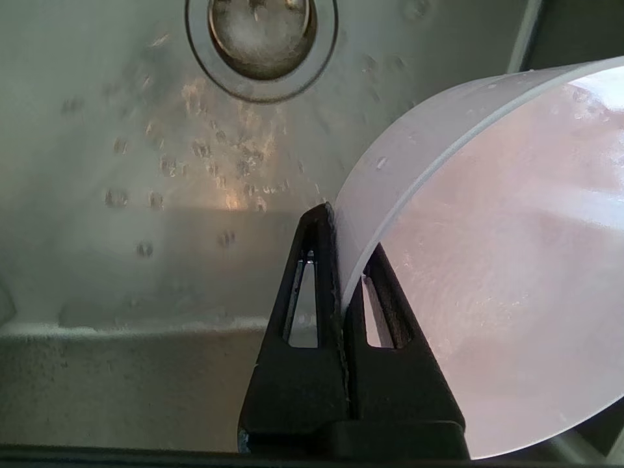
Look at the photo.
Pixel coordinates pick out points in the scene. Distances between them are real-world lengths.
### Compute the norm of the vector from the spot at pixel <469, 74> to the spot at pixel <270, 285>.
26.0 centimetres.

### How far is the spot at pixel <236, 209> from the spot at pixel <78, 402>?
19.1 centimetres.

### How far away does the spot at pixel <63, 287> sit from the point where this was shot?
33.6 centimetres.

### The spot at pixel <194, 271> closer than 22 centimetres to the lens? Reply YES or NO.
NO.

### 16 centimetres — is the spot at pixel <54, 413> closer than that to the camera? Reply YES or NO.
NO.

